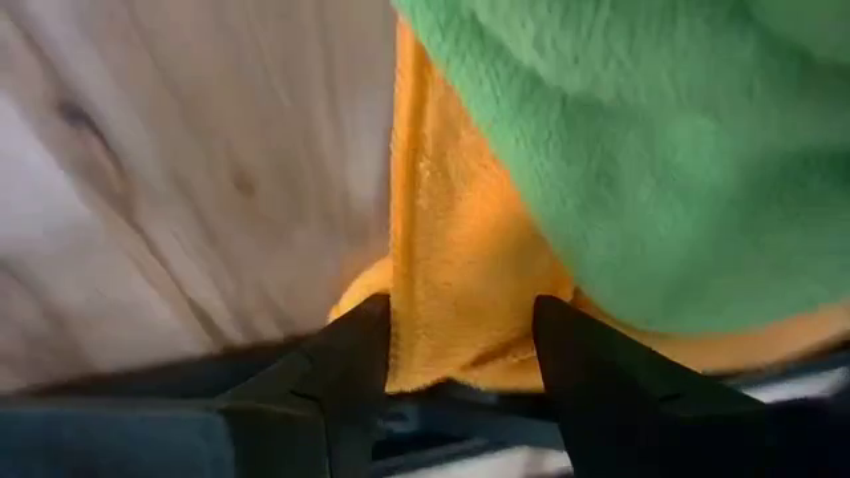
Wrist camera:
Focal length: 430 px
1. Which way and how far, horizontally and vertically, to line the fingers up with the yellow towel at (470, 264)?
Just 0.0 cm to the right and 1.5 cm up.
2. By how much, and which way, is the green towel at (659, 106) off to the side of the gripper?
Looks like 3.6 cm to the right.
